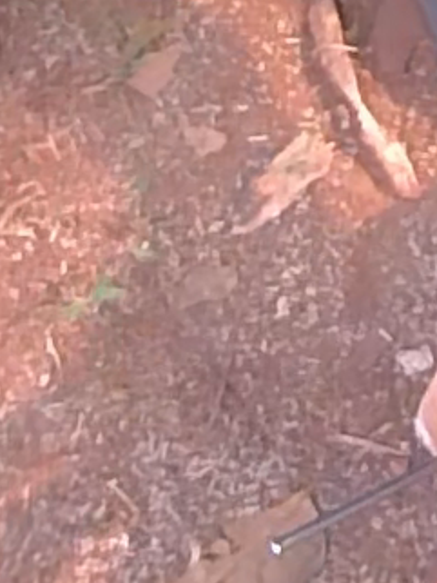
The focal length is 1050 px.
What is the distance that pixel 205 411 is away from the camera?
1.278ft

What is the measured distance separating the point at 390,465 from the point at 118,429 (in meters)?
0.099

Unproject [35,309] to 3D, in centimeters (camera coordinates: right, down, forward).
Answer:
(-7.1, 0.7, 41.2)

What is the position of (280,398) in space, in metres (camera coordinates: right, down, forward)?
(0.023, 0.040, 0.393)

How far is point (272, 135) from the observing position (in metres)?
0.439

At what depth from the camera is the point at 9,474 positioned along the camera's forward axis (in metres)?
0.383

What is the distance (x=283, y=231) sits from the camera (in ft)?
1.379

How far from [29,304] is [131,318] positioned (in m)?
0.041

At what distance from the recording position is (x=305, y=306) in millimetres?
408

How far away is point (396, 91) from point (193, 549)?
21.0cm

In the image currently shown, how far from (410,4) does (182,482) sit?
0.766ft

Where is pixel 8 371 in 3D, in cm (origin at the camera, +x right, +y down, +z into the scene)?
(-7.9, 3.0, 40.0)

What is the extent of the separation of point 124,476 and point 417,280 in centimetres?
13.5

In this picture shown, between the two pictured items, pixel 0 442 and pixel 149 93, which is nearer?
pixel 0 442

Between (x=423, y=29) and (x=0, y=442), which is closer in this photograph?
(x=0, y=442)

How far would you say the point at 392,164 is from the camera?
42.3 centimetres

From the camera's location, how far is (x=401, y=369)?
15.46 inches

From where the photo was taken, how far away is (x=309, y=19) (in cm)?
46.0

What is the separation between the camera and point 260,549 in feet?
1.189

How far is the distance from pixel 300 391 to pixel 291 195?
3.19 inches
